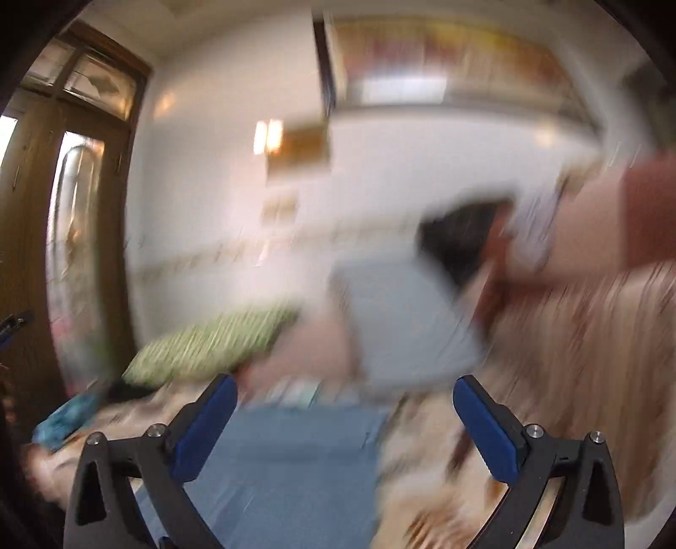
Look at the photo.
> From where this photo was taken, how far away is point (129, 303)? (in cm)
117.2
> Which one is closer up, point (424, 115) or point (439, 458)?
point (439, 458)
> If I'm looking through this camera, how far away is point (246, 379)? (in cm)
86.3
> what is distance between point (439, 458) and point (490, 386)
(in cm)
25.6
